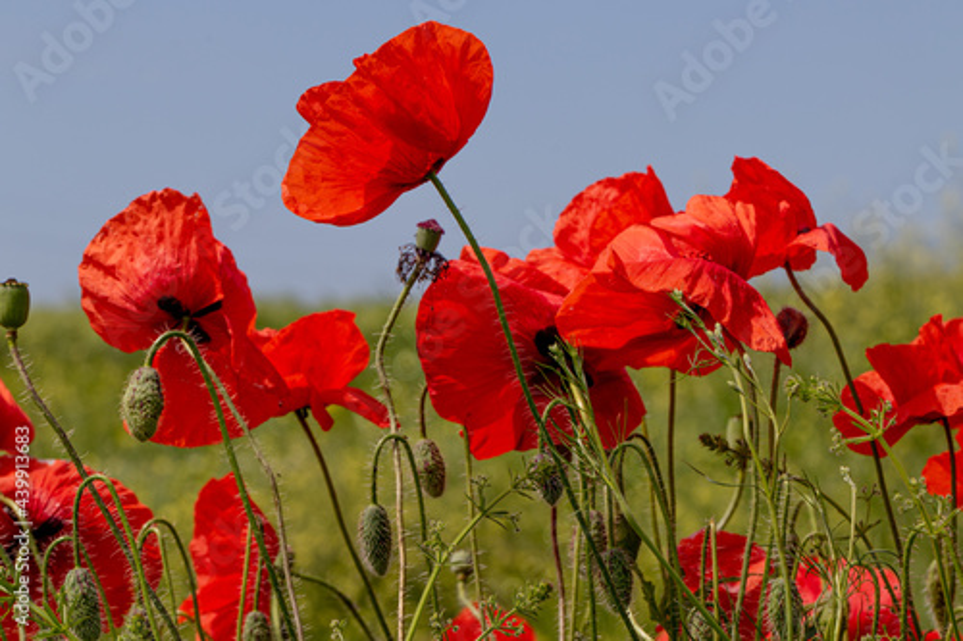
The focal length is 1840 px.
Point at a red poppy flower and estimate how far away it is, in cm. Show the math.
Pixel: (183, 295)
Endpoints: (126, 208), (239, 434)
Span in the image = sqrt((239 - 126)^2 + (434 - 208)^2) = 253 px
Real span ≈ 7.7 cm
Distance from the camera = focal length * real span / span in the image = 1840 * 7.7 / 253 = 56.0 cm
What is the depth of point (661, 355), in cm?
53.1
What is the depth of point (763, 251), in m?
0.54
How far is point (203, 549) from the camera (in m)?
0.60
